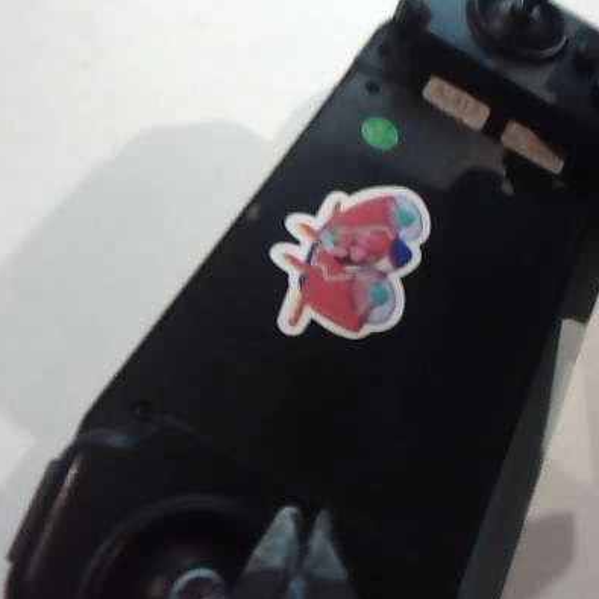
(1) How far away from the viewer does the red-and-white sticker sit?
Solution: 161 mm
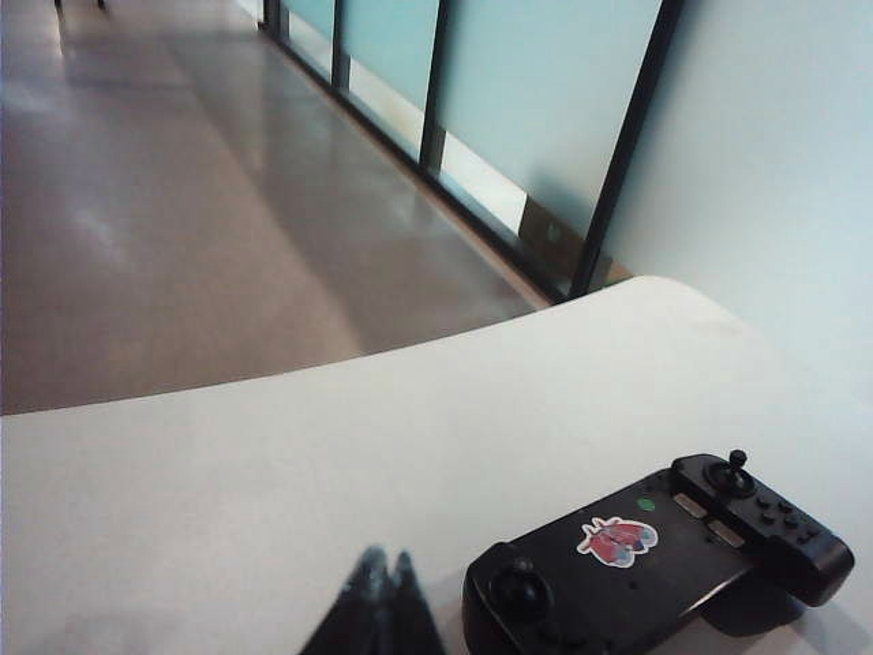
(2) How far away from the viewer does the remote control sit?
Solution: 340 mm
